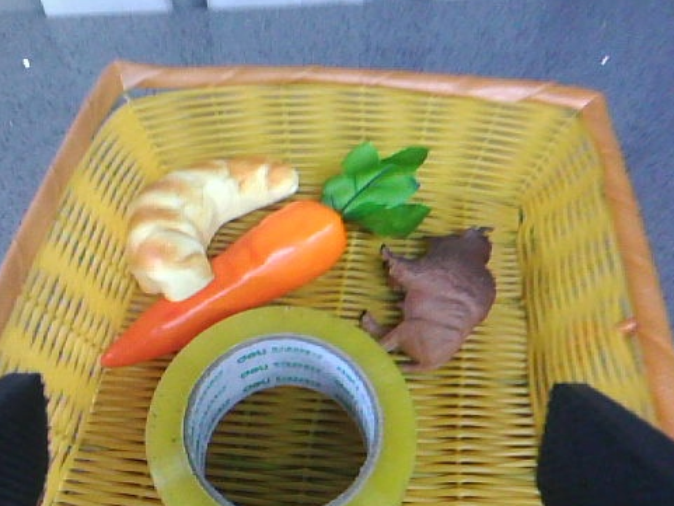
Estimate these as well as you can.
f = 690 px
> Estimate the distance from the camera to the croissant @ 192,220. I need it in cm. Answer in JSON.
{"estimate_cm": 34.8}
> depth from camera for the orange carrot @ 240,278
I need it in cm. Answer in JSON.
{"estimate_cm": 34.7}
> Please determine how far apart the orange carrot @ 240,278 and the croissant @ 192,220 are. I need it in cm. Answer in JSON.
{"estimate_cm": 3.8}
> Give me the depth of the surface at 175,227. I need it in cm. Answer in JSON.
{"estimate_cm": 33.6}
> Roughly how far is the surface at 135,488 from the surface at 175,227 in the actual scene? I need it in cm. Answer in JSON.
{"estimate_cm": 12.3}
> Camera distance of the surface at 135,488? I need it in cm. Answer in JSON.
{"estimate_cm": 31.2}
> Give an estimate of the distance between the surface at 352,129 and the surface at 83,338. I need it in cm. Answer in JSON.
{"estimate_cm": 19.2}
